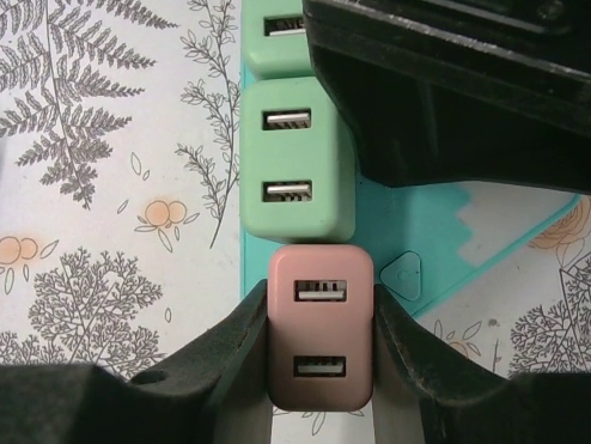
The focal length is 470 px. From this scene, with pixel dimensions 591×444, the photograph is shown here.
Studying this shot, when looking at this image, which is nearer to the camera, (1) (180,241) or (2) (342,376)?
(2) (342,376)

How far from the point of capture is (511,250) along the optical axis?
0.485 ft

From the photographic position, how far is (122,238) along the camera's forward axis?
0.195 m

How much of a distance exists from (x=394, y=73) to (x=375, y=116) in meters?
0.019

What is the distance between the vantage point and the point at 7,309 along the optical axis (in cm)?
19.2

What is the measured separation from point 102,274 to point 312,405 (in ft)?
0.449

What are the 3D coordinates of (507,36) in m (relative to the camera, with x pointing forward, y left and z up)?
(0.069, -0.032, 0.028)

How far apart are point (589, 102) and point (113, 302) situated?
17.8cm

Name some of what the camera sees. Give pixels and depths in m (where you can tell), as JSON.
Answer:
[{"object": "teal socket strip", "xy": [471, 235], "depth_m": 0.149}, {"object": "pink plug", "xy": [318, 342]}]

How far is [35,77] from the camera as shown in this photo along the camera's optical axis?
19.9 centimetres

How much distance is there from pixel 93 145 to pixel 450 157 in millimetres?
145

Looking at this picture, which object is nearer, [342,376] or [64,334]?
[342,376]

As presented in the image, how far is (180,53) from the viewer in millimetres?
200

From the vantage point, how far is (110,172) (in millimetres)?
197

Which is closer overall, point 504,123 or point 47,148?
point 504,123

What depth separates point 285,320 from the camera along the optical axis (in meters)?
0.112

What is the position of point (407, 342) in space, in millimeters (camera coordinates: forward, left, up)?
(92, -22, -24)

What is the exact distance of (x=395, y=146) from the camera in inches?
4.99
